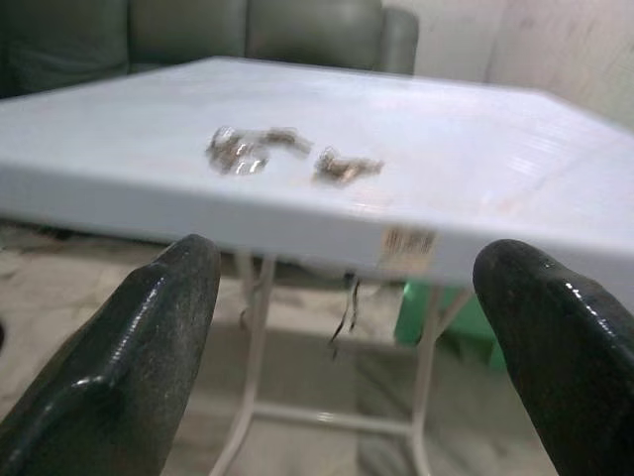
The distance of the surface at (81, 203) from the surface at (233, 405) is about 802mm.
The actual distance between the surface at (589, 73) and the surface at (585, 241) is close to 1083mm.
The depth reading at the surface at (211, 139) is 321mm.
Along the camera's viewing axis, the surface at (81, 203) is 251mm out.
